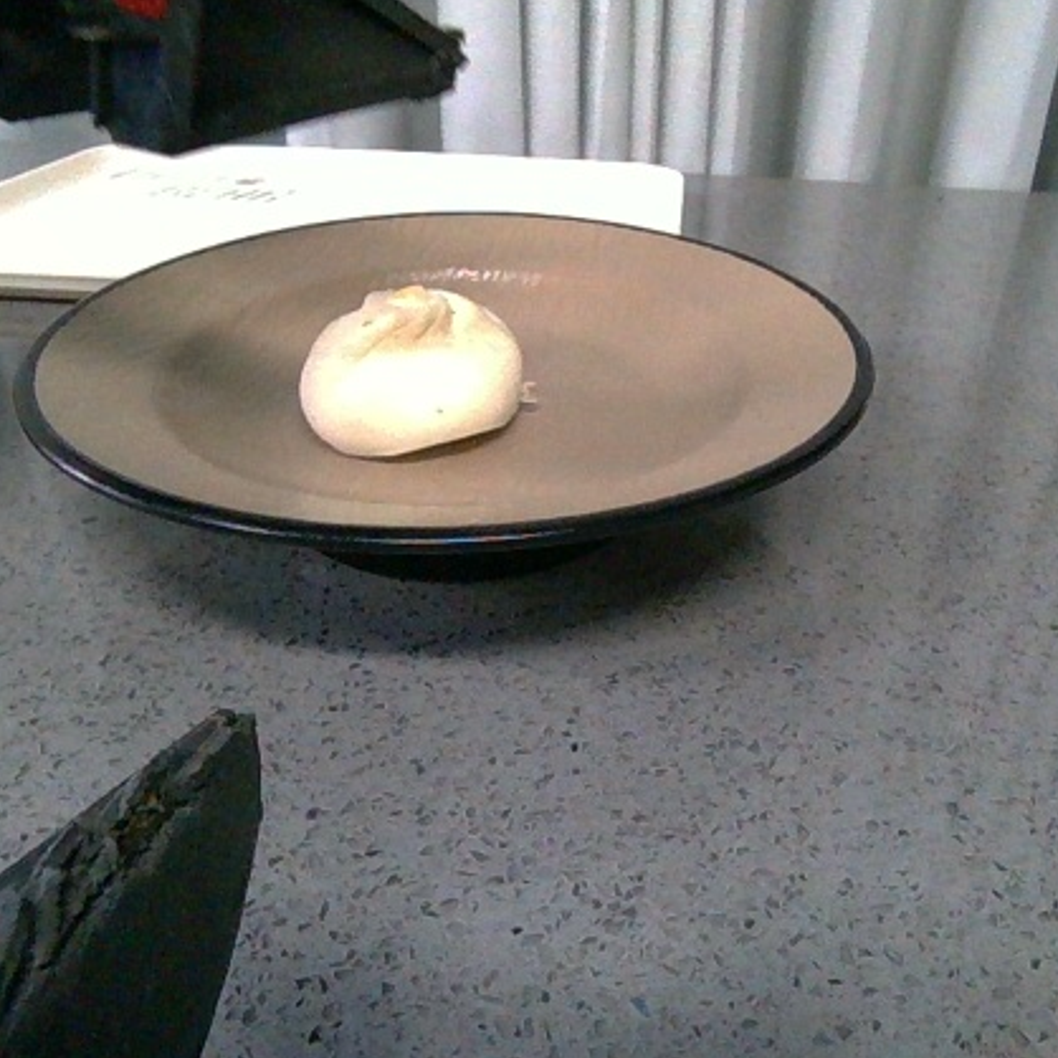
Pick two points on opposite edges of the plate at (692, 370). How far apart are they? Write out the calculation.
True size ≈ 20.1 cm
Edge pixels: (16, 389), (869, 389)
Size in the image = 869 - 16 = 853 px
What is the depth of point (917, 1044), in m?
0.151
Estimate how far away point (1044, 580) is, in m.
0.261
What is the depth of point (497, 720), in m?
0.211
